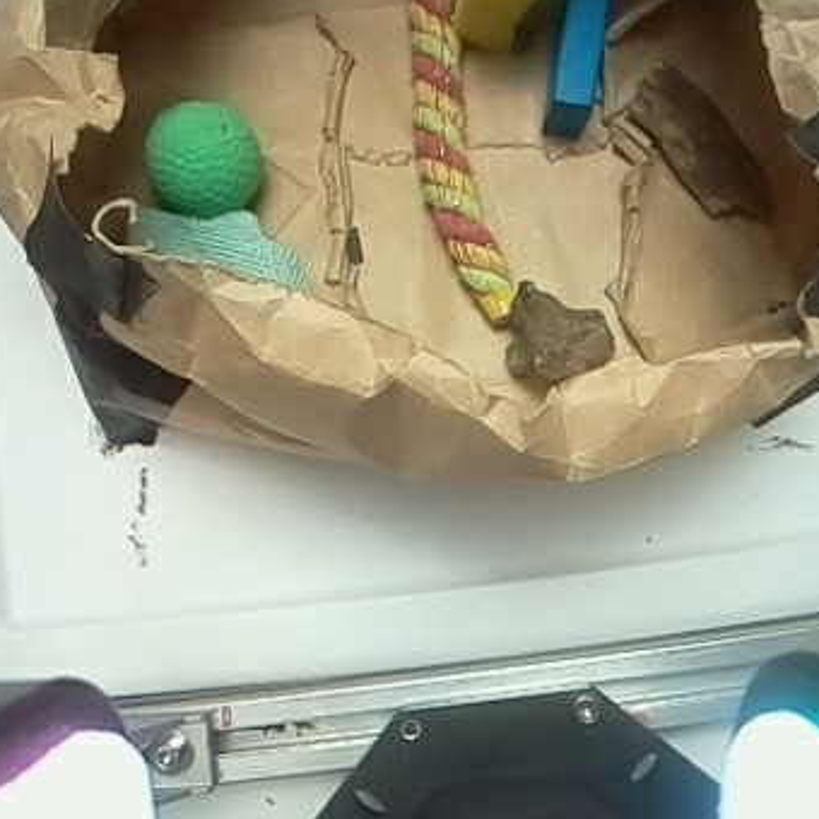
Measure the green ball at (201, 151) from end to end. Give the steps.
Real span ≈ 4.1 cm
Edge pixels: (189, 101), (218, 216)
Span in pixels = √((218 − 189)² + (216 − 101)²) = 119 px
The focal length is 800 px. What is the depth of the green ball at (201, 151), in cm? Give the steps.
Distance from the camera = focal length × real span / span in pixels = 800 × 4.1 / 119 = 27.6 cm
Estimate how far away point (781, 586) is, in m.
0.289
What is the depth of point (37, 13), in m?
0.203
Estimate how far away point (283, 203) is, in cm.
30.4
